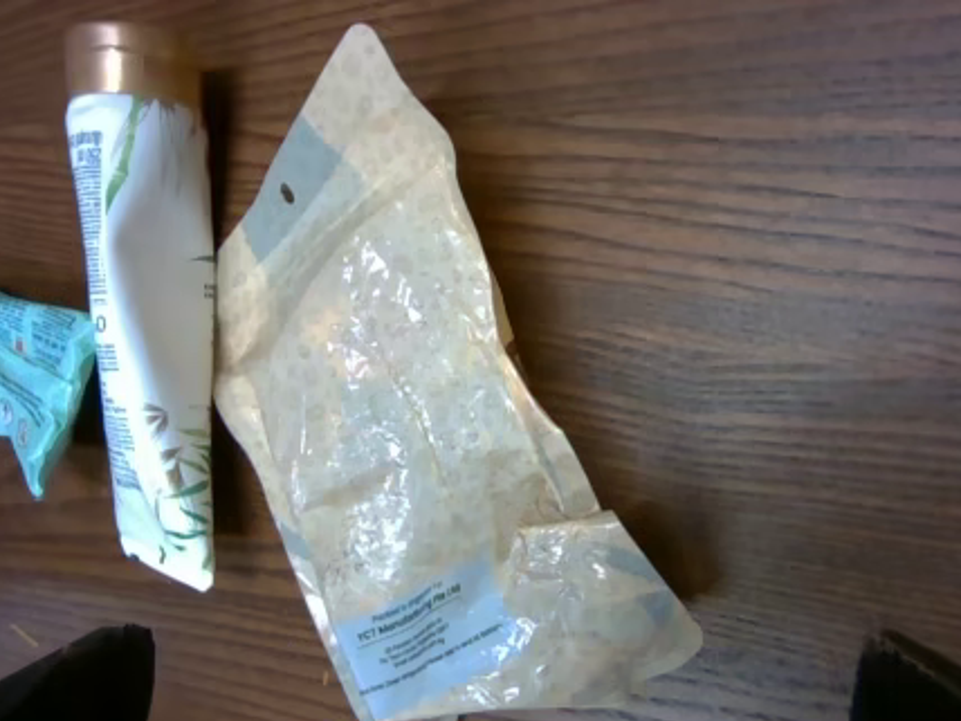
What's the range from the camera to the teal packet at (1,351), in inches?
12.8
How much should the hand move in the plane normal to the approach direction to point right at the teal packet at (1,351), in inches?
left 8.9, down 1.7
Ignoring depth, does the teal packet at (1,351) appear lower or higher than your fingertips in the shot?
higher
